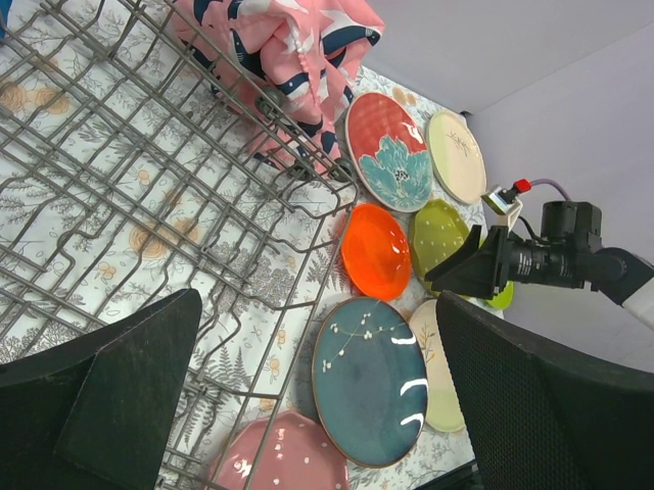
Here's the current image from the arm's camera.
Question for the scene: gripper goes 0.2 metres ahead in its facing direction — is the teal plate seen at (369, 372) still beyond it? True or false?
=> False
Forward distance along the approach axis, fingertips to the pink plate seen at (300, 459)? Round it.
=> 0.02 metres
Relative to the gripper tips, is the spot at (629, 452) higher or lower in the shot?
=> Lower
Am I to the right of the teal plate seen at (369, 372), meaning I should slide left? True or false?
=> False
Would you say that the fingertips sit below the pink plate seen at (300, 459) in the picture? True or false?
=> False
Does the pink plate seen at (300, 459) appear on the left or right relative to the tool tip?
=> Left
